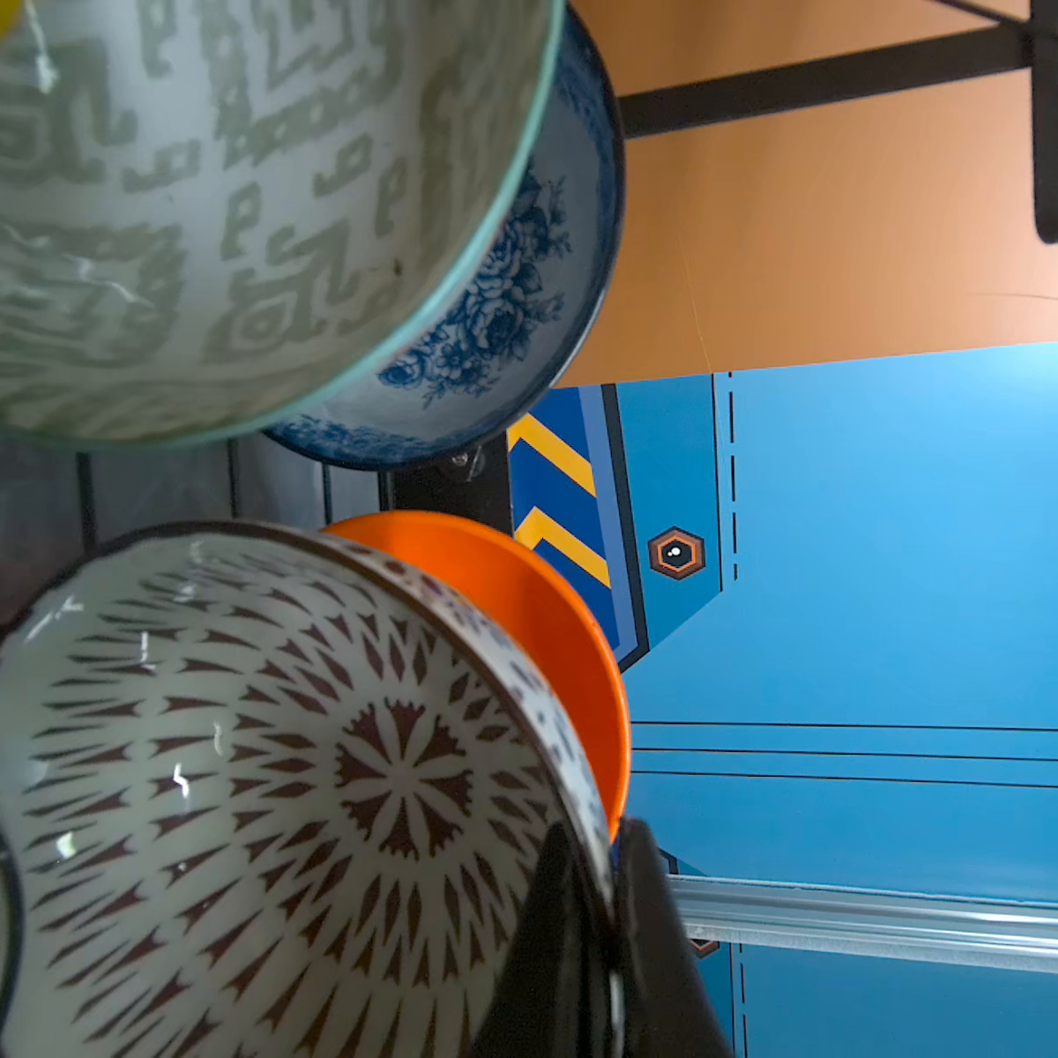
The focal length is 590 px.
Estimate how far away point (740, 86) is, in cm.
17.6
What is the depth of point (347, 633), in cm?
12.0
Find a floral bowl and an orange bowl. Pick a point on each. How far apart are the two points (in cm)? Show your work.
Floral bowl: pixel (558, 258), depth ≈ 15.1 cm
Orange bowl: pixel (458, 548), depth ≈ 15.2 cm
Gap across the image ≈ 7.4 cm
Depth gap = 15.2 − 15.1 = 0.1 cm
Total distance = √(gap across the image² + depth gap²) = √(7.4² + 0.1²) = 7.4 cm
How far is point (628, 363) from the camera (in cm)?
39.0
